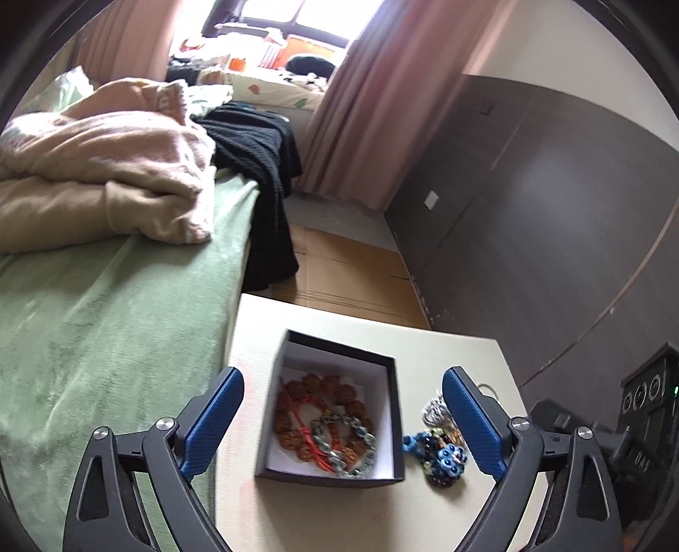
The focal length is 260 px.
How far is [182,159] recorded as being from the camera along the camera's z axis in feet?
1.009

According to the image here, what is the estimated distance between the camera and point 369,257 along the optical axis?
1.302m

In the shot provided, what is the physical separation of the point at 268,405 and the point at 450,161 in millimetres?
1362

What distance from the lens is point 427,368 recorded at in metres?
0.319

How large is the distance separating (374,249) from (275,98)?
105.6 cm

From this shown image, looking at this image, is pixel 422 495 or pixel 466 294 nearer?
pixel 422 495

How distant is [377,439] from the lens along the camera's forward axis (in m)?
0.199

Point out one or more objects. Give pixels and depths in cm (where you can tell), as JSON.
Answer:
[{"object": "brown bead bracelet", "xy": [293, 433]}, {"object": "silver chain", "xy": [433, 410]}, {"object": "black box", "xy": [393, 416], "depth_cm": 19.6}, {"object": "grey-blue bead bracelet", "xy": [361, 467]}, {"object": "beige blanket", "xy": [106, 170]}, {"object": "cream table", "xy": [323, 518], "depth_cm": 15.4}]

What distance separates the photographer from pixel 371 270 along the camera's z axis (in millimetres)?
1231

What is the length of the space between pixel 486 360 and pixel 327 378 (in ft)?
0.958

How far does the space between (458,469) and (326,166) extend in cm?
151.0

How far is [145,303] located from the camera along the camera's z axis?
0.220 m

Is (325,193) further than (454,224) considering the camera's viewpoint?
Yes

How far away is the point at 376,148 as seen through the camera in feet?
4.412

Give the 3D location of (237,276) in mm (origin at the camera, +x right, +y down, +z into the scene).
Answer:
(-142, -25, 337)

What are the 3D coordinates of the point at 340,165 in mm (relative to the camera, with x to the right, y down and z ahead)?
(-4, -753, 1398)

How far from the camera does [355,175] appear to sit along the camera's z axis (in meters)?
1.454

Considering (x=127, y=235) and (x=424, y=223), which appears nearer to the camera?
(x=127, y=235)
